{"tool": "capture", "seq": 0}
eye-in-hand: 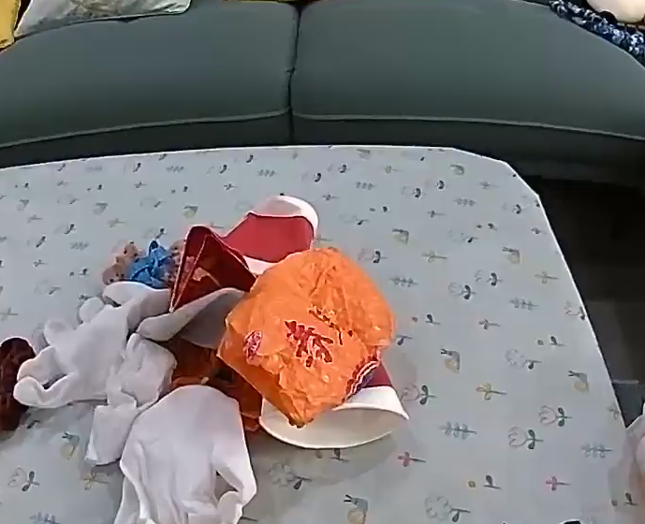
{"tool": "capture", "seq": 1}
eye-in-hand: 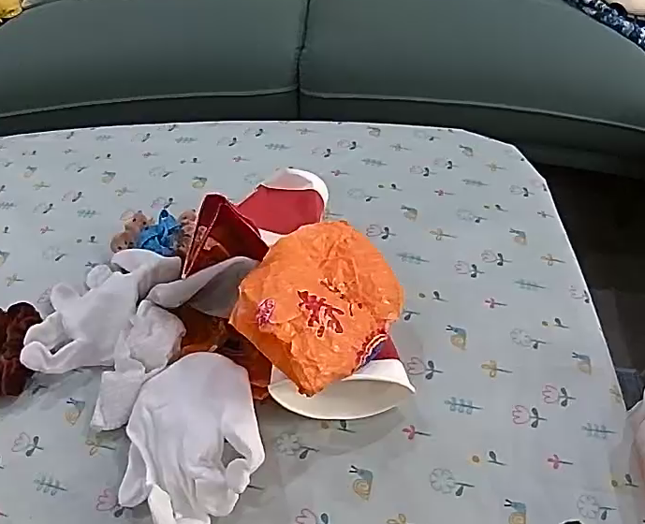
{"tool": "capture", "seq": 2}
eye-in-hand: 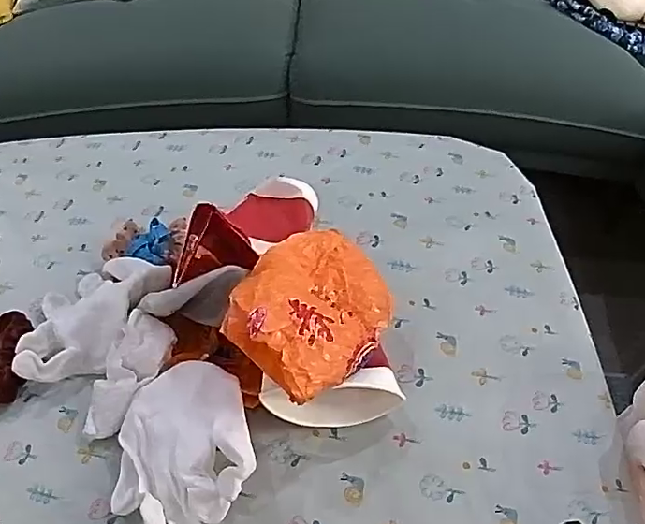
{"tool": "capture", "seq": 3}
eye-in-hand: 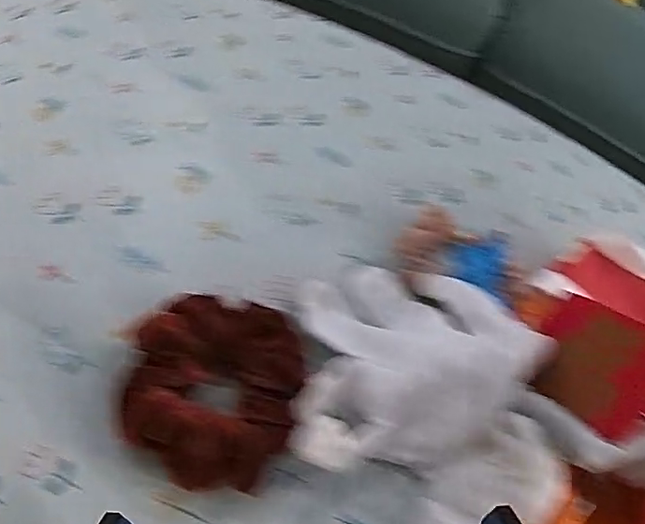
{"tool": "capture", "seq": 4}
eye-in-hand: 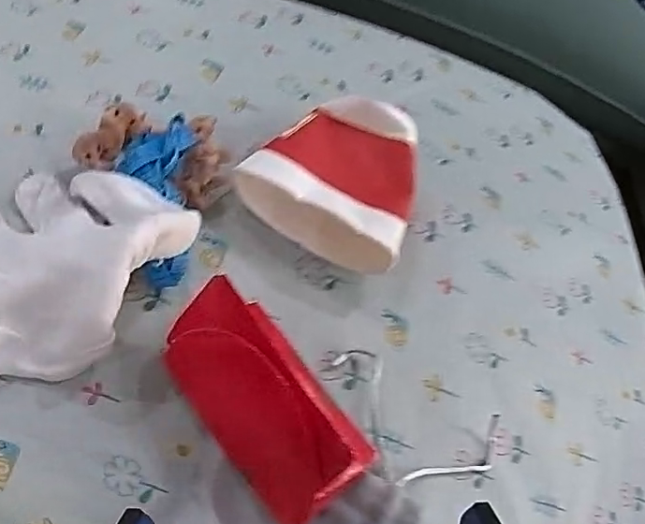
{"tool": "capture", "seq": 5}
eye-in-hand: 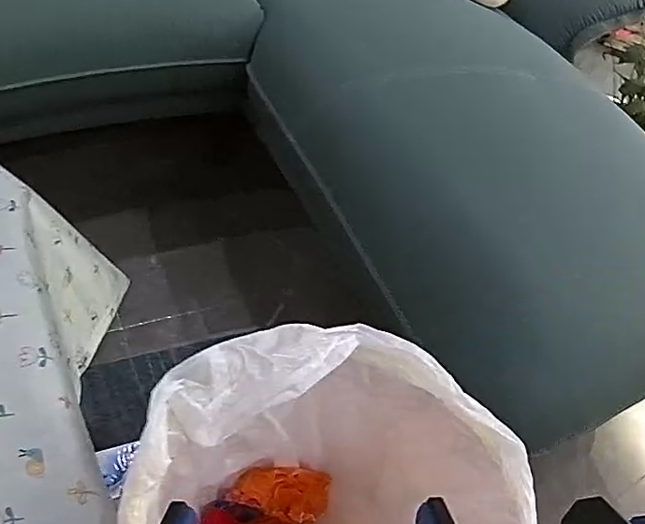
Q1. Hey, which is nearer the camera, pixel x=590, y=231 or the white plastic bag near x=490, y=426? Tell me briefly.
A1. The white plastic bag near x=490, y=426 is the nearer one.

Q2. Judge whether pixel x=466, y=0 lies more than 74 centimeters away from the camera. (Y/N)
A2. Y

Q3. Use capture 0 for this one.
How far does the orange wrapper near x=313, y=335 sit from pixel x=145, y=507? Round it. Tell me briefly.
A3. Estimated: 14 centimeters.

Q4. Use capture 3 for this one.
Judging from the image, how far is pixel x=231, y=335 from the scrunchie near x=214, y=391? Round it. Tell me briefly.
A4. Looks like 2 centimeters.

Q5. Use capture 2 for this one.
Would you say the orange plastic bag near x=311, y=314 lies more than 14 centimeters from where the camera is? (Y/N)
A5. Y

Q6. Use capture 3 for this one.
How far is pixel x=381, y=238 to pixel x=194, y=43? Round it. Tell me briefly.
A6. approx 19 centimeters

